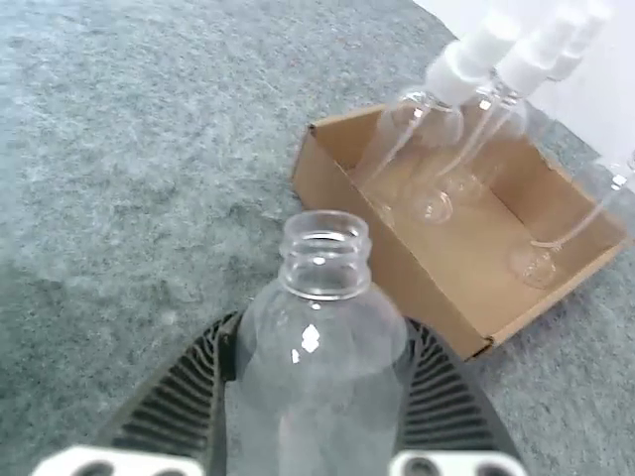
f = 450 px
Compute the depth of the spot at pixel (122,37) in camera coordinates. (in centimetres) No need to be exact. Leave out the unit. 33
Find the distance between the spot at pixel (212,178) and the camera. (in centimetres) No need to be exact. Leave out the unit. 28
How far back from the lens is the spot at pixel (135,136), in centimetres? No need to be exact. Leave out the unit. 28
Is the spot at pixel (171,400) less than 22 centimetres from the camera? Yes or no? Yes.
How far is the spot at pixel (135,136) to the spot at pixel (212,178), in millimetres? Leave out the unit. 55
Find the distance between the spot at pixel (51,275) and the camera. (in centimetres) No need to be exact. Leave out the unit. 22
